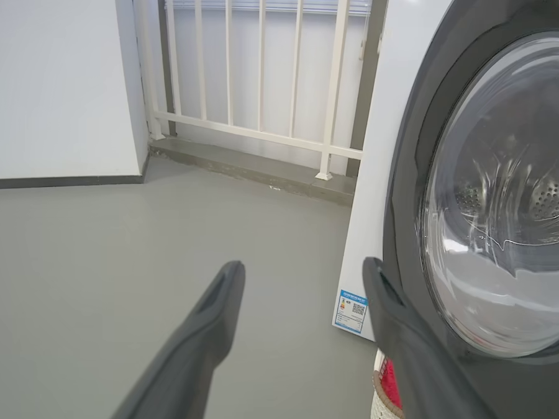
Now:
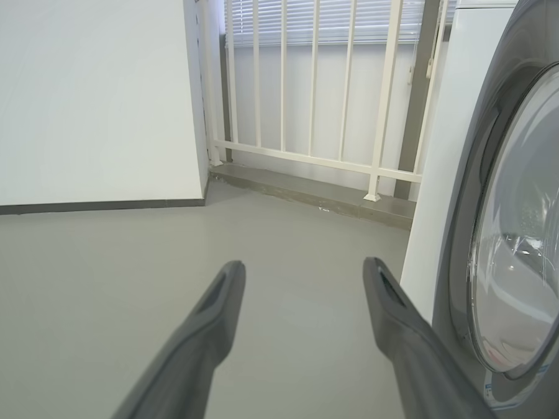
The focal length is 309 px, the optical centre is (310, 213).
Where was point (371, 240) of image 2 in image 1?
[324, 220]
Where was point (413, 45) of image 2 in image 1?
[365, 18]
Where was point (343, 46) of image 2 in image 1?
[292, 14]
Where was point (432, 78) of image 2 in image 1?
[380, 54]
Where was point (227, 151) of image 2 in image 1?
[170, 123]
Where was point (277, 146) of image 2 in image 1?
[224, 119]
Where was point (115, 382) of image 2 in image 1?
[34, 379]
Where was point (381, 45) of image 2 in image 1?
[332, 16]
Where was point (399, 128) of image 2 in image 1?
[350, 104]
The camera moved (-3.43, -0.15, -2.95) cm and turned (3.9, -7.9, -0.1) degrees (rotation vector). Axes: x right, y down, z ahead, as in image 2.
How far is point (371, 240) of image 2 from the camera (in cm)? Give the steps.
Same point in image 1: (324, 220)
Lens distortion: small
Corrected for the turn = (324, 220) rotated by (-3.9, 7.9, 0.1) degrees = (367, 241)
Disparity in x = 367 - 371 = -4 px, too small to triangulate
Estimated depth ≈ 124.1 cm
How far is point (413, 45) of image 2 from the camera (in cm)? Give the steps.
Same point in image 1: (365, 18)
Lens distortion: small
Corrected for the turn = (365, 18) rotated by (-3.9, 7.9, 0.1) degrees = (408, 40)
Disparity in x = 408 - 413 = -5 px, too small to triangulate
Estimated depth ≈ 114.5 cm
